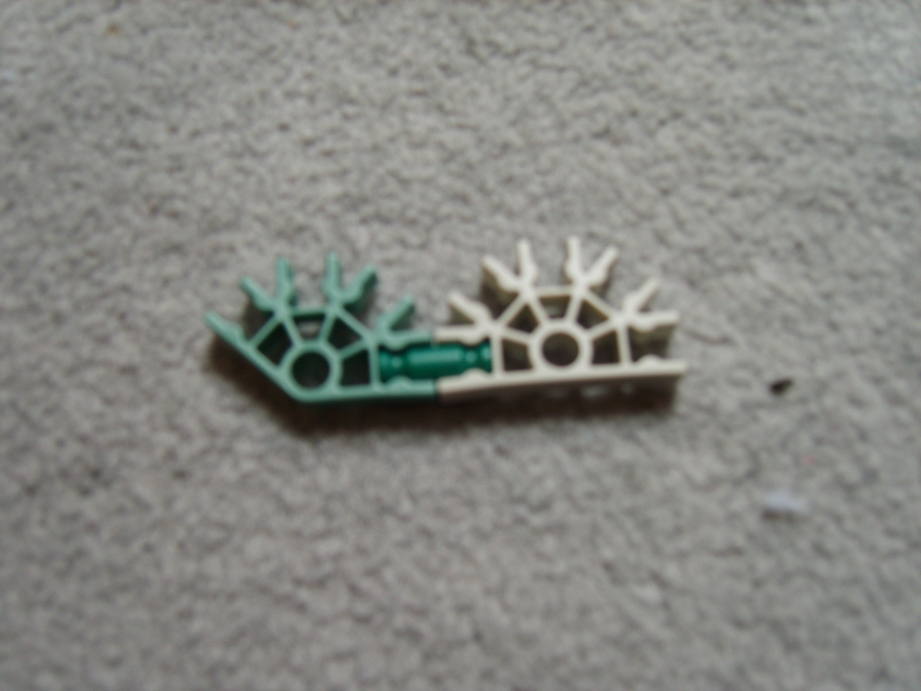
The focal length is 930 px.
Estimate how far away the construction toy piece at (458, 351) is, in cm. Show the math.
Opposite edges: (229, 345), (676, 313)
Real size ≈ 7.0 cm
Size in pixels = √((676 − 229)² + (345 − 313)²) = 448 px
Depth = focal length × real size ÷ size in pixels = 930 × 7.0 ÷ 448 = 14.5 cm
